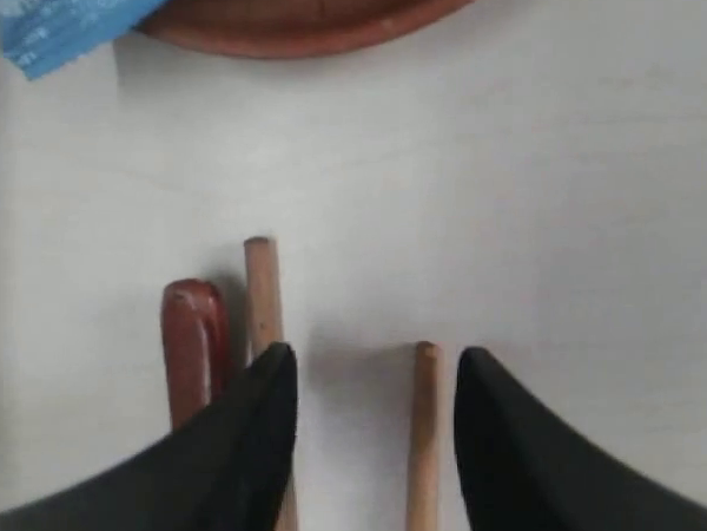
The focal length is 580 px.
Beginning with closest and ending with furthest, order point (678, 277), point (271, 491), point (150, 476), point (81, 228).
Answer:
point (150, 476)
point (271, 491)
point (678, 277)
point (81, 228)

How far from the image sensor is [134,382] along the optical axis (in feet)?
0.493

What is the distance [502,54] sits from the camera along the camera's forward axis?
125 mm

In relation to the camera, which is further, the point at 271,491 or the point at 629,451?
the point at 629,451

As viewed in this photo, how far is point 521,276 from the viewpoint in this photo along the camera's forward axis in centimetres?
13.1

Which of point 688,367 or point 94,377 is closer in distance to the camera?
point 688,367

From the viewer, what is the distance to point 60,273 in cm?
14.9

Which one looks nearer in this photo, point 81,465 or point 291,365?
point 291,365

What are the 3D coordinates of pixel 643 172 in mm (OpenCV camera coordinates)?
(62, -20, 124)

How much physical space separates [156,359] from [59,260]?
0.115ft

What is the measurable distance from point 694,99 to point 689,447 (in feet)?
0.249

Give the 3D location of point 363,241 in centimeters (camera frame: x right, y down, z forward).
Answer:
(0.2, -0.6, 13.6)

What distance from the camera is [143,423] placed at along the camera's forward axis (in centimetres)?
15.1

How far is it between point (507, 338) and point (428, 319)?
0.060 ft

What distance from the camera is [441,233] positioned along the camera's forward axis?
5.24 inches

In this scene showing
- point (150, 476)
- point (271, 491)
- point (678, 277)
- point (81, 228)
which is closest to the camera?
point (150, 476)

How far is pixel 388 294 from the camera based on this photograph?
13.7cm

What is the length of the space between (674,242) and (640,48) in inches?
1.65

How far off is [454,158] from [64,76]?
0.316ft

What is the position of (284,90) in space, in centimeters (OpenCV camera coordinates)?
(-1.6, -4.1, 13.4)

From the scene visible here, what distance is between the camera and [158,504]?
0.205ft

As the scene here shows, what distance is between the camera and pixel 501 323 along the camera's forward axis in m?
0.134

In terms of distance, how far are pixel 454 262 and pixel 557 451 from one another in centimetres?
6.0
